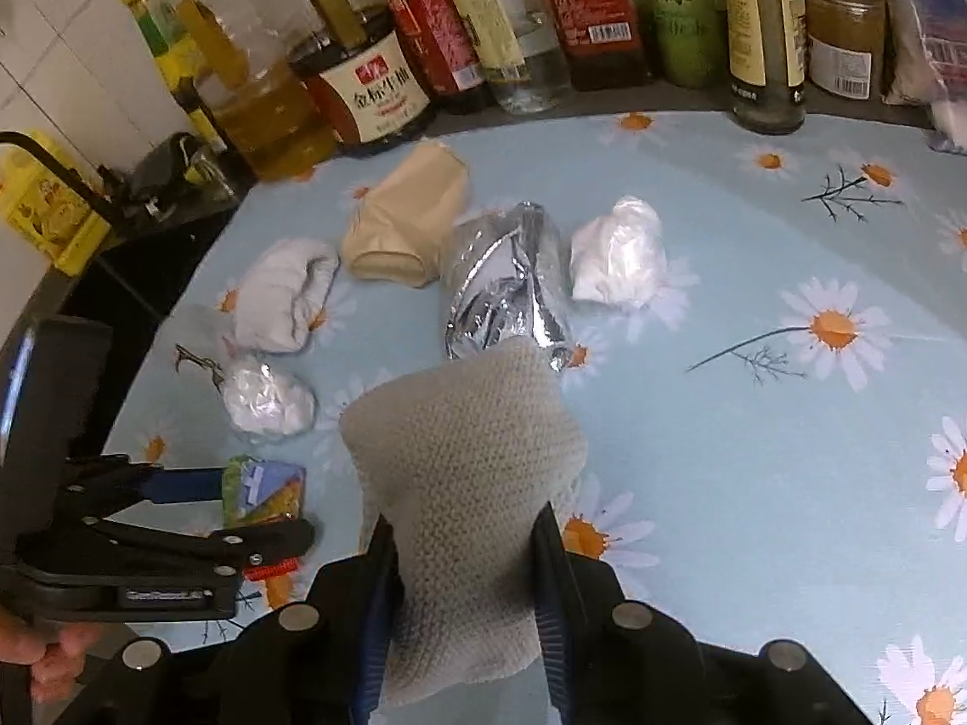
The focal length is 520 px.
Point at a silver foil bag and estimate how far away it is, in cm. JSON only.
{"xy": [501, 259], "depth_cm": 21.7}
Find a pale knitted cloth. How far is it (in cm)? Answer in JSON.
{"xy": [459, 451], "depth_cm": 11.2}
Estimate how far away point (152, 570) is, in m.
0.151
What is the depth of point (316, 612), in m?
0.077
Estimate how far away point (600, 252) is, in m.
0.224
